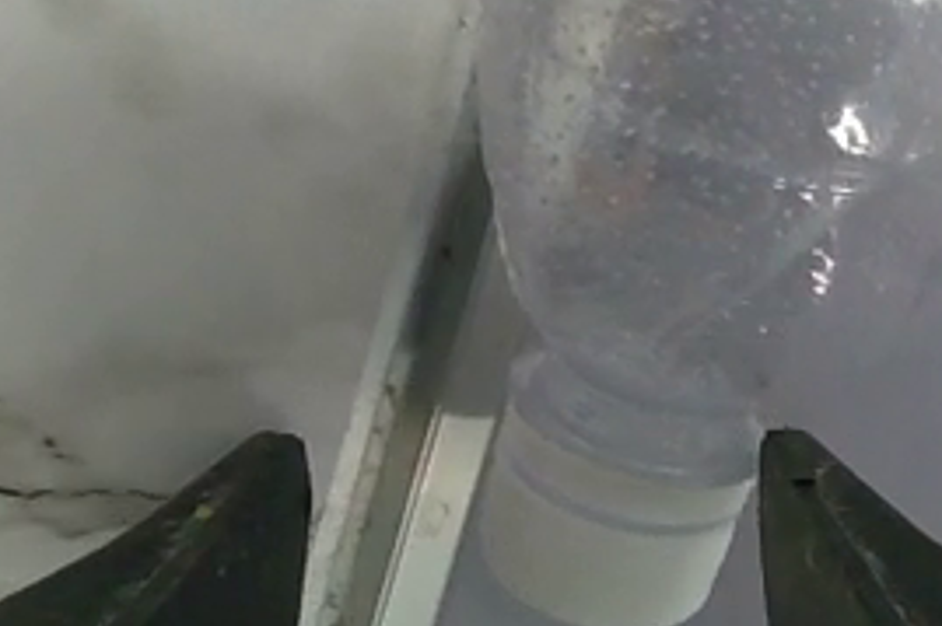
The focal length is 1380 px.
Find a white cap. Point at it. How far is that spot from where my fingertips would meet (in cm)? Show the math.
Where the fingertips would meet: pixel (527, 458), depth ≈ 14.9 cm
White cap: pixel (600, 547), depth ≈ 14.9 cm
Ahead = object depth − fingertip depth = 14.9 − 14.9 = 0.0 cm
Right of the fingertips ≈ 0.8 cm
Down from the fingertips ≈ 1.0 cm
Straight-line distance = √(ahead² + right² + down²) = √(0.0² + 0.8² + 1.0²) = 1.3 cm
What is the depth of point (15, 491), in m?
0.14
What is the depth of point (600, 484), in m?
0.14
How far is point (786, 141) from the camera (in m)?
0.13
